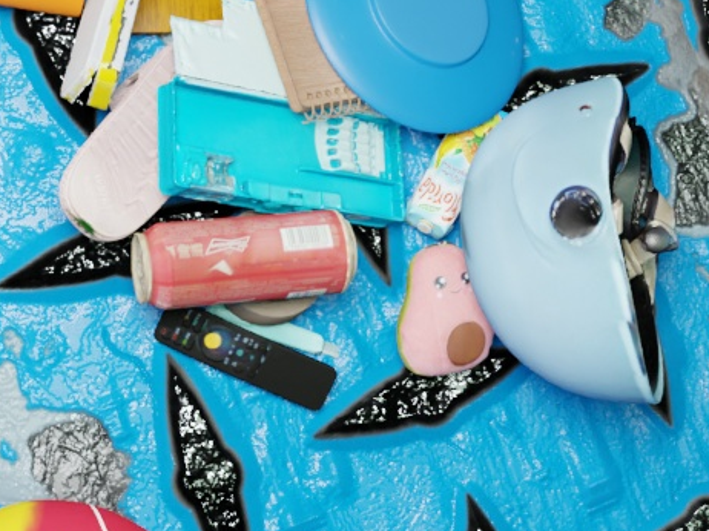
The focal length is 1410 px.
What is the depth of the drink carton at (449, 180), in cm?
121.4
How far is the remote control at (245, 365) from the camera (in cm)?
114.8
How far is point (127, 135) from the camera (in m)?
1.109
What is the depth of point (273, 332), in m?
1.153
